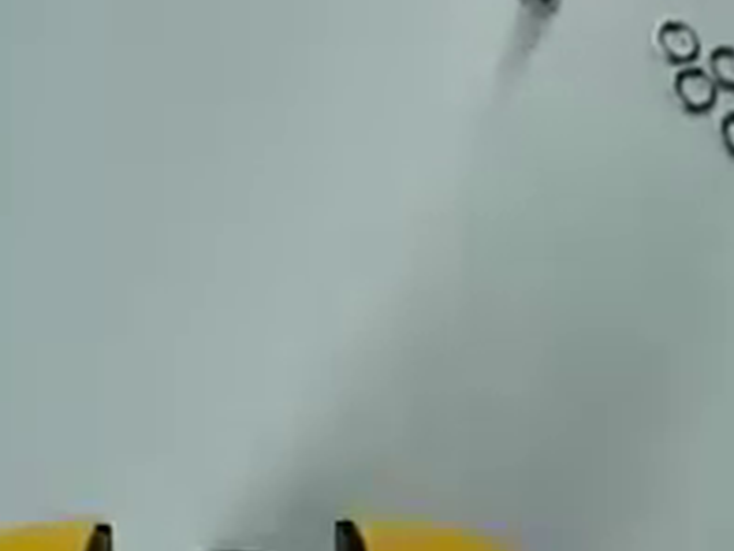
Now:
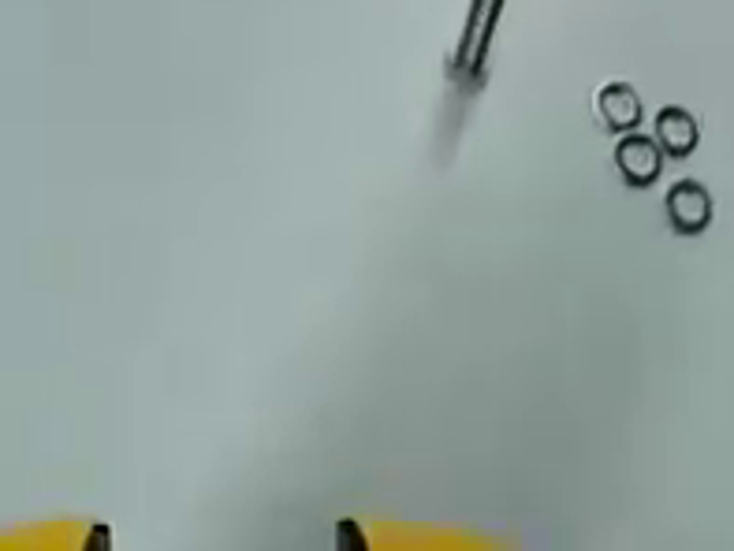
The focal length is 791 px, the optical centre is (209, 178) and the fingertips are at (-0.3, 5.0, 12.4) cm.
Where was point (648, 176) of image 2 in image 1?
[704, 105]
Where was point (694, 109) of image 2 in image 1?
out of view
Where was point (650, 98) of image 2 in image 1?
[705, 37]
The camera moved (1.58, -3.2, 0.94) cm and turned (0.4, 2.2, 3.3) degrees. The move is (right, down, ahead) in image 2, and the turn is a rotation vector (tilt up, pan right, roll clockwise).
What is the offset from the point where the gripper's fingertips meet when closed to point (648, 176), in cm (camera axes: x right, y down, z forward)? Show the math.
Same point in image 1: (704, 105)
Lens distortion: too large to triangulate
Depth by eye ≈ 23.6 cm
Right of the camera ≈ 14.7 cm
Down from the camera ≈ -0.1 cm
Offset = (right, down, depth) − fingertips = (14.7, -0.1, 23.6) − (-0.3, 5.0, 12.4) = (15.0, -5.1, 11.2) cm
Between the fingers? no
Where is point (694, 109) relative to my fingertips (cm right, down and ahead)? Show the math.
Same point in image 1: out of view, so can't triangulate
Depth by eye ≈ 24.3 cm
Right of the camera ≈ 17.3 cm
Down from the camera ≈ -2.5 cm
Offset = (right, down, depth) − fingertips = (17.3, -2.5, 24.3) − (-0.3, 5.0, 12.4) = (17.6, -7.5, 11.9) cm
Between the fingers? no
